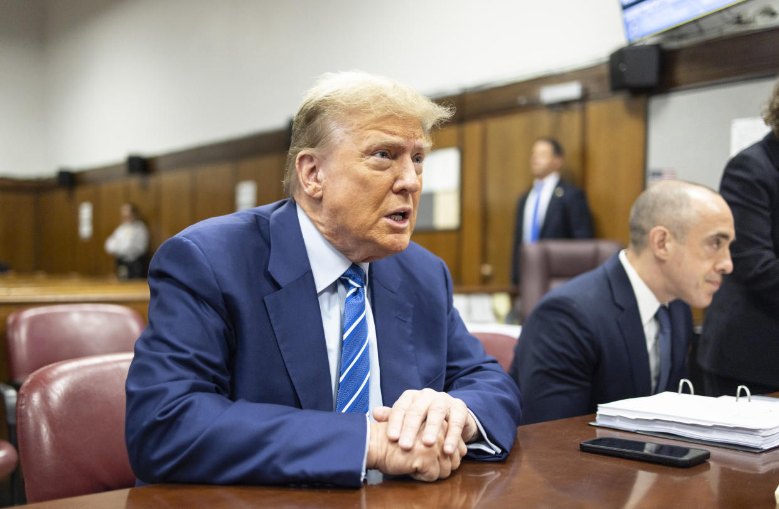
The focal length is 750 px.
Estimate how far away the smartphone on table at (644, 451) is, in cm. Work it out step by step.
Edge pixels: (579, 444), (707, 460)
Actual size ≈ 19.8 cm
Size in the image = √((707 − 579)² + (460 − 444)²) = 129 px
Depth = focal length × actual size ÷ size in the image = 750 × 19.8 ÷ 129 = 115.1 cm
